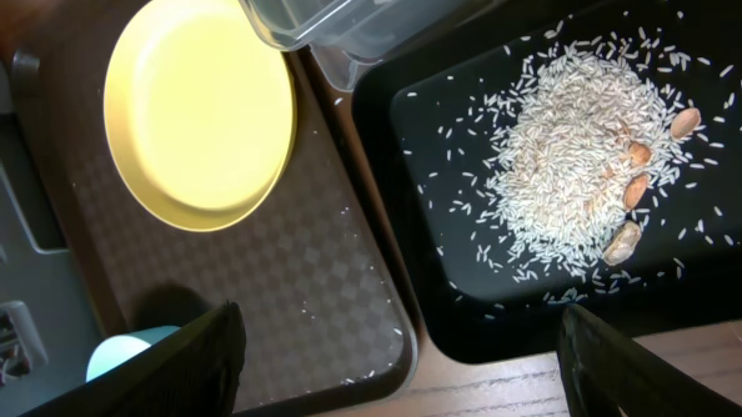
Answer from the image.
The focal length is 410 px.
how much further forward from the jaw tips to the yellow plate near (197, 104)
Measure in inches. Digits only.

10.0

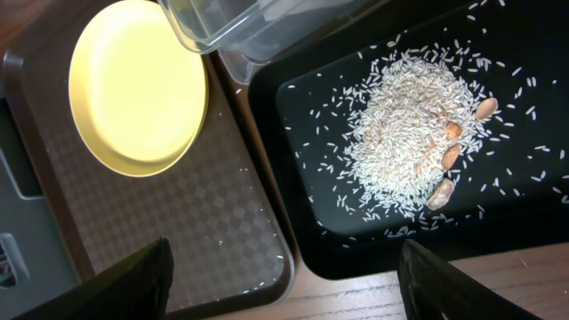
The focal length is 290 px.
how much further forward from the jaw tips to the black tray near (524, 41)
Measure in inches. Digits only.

6.1

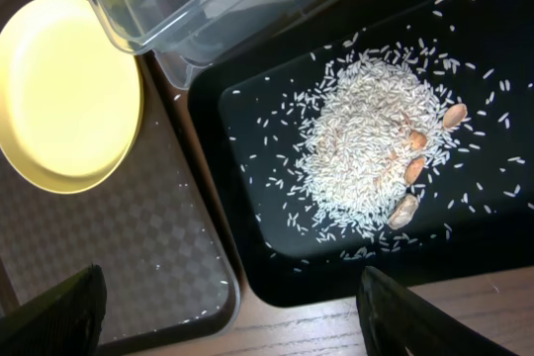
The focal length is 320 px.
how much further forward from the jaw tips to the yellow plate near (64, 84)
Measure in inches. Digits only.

10.0

